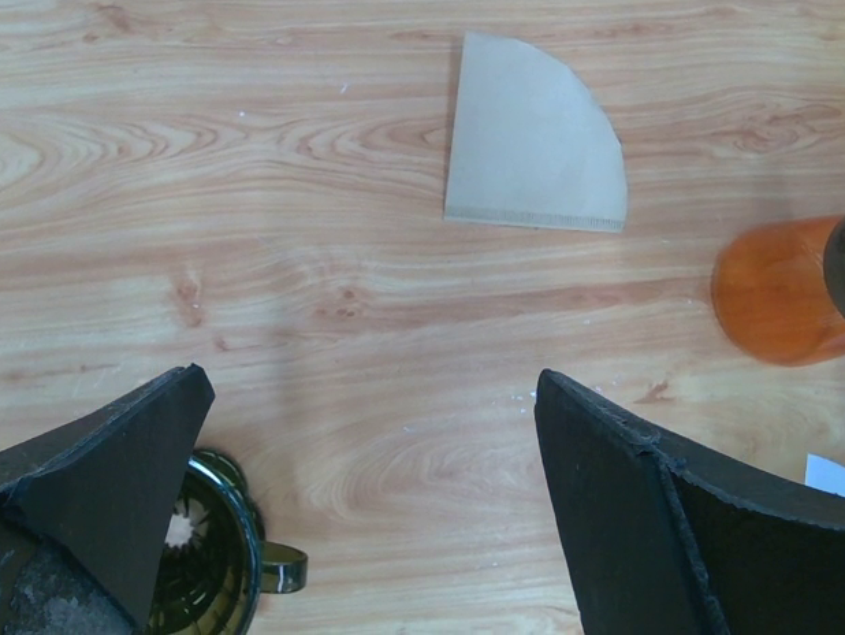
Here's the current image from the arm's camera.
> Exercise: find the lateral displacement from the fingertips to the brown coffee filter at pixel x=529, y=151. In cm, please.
9.7 cm to the right
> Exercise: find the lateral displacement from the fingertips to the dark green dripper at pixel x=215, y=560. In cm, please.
7.6 cm to the left
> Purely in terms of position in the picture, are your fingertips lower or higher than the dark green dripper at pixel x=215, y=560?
higher
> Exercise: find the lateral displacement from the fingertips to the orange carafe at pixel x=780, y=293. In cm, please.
22.7 cm to the right
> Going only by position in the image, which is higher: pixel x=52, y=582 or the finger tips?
the finger tips
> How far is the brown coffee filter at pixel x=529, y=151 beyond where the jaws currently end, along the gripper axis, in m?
approximately 0.221 m
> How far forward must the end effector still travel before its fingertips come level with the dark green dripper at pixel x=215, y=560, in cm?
approximately 0.7 cm
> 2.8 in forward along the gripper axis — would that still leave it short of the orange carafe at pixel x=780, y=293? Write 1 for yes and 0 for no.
1
